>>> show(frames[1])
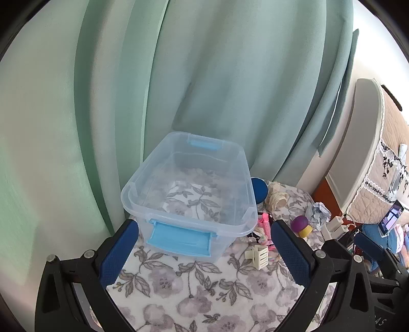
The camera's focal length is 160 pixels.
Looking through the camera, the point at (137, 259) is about 10.9 in away.
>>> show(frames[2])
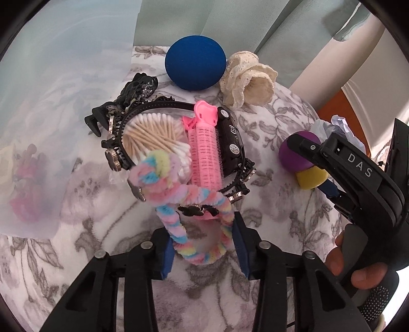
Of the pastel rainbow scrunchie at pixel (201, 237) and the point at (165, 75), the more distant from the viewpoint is the point at (165, 75).
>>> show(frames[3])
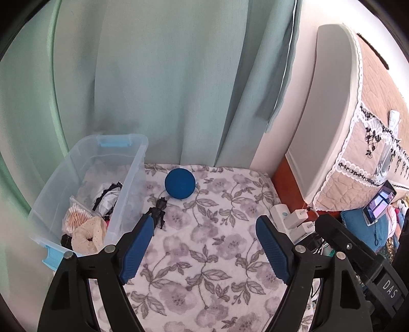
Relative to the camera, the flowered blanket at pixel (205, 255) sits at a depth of 11.1 in.
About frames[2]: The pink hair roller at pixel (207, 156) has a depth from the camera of 4.9 in.
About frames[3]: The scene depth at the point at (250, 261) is 11.0 in.
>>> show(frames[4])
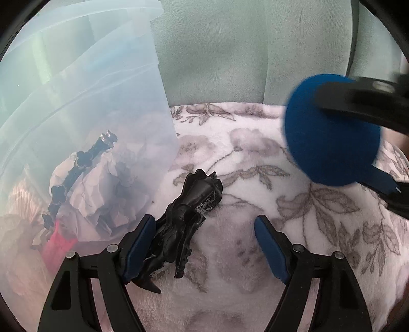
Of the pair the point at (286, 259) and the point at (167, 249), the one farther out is the point at (167, 249).
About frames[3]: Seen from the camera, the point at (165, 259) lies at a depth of 10.5 in.
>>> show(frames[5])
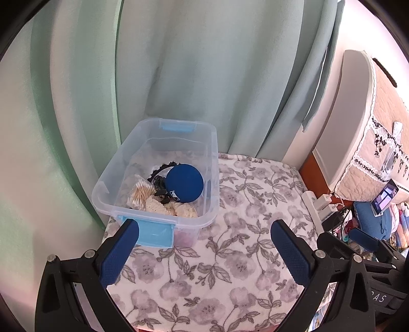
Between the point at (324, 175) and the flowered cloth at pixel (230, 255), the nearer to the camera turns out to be the flowered cloth at pixel (230, 255).
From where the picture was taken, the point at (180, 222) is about 7.8 in away.
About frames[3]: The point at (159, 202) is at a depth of 14.2 in.
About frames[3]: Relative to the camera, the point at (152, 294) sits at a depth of 8.3 in.
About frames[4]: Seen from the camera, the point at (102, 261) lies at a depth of 2.4 in.
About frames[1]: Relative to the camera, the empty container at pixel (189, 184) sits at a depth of 20.0 in.
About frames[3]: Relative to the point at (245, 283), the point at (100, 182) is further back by 5.0 in.
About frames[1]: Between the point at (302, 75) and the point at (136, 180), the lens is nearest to the point at (136, 180).
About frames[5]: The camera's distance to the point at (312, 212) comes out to 14.6 in.
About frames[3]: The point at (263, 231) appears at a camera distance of 3.9 in.
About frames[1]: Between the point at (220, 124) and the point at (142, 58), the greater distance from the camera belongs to the point at (220, 124).
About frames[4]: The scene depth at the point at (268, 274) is 3.6 in.
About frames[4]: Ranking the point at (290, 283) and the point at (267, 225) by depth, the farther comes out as the point at (267, 225).
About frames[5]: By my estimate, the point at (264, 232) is 13.5 in from the camera.
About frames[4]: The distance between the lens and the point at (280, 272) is 2.4 in.
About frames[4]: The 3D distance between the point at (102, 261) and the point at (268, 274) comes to 4.3 in.
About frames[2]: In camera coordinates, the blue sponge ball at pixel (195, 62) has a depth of 5.7 in.
